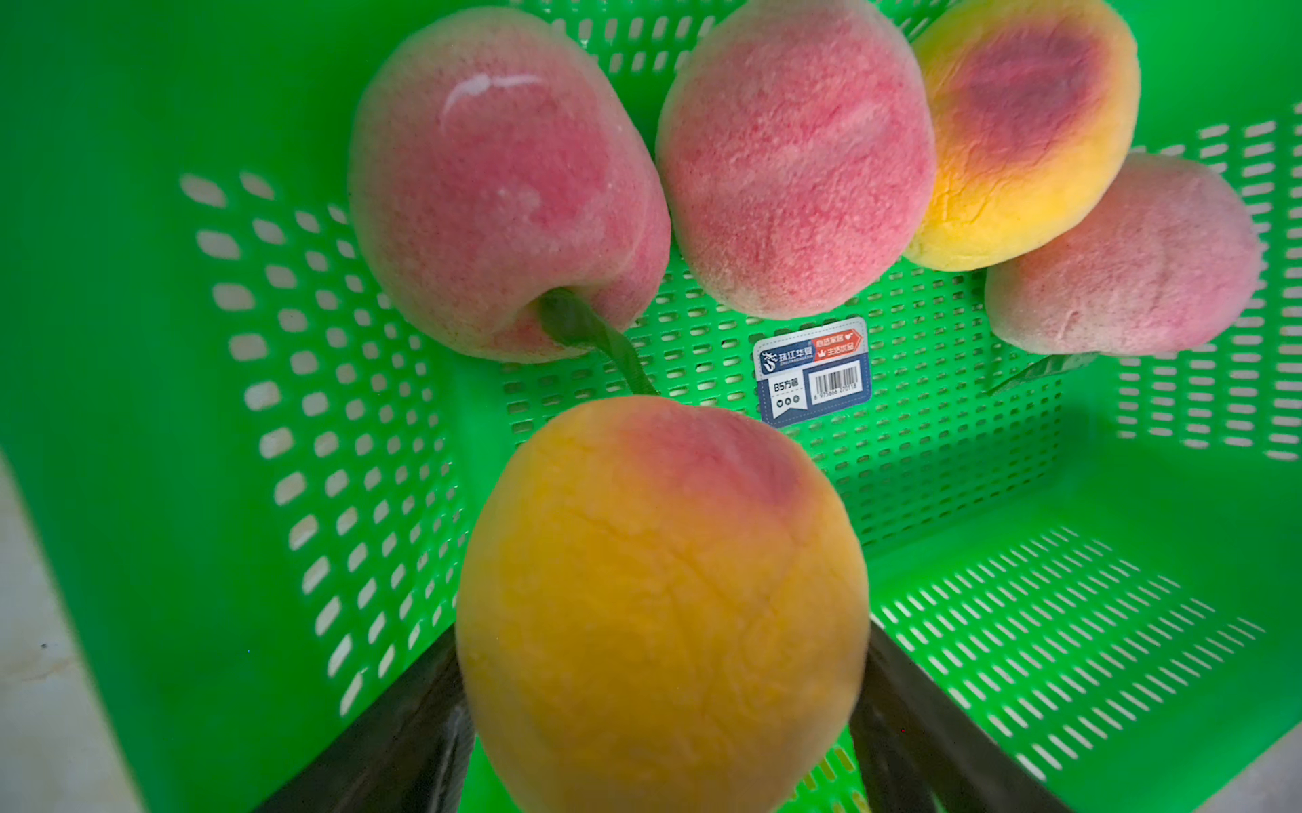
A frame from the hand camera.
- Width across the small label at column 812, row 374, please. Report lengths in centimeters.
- 3.4 cm.
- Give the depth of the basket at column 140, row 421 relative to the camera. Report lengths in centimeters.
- 5.9 cm.
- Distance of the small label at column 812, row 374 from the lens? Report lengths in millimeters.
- 182 mm.
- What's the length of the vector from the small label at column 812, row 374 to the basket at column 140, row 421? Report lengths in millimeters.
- 179 mm.
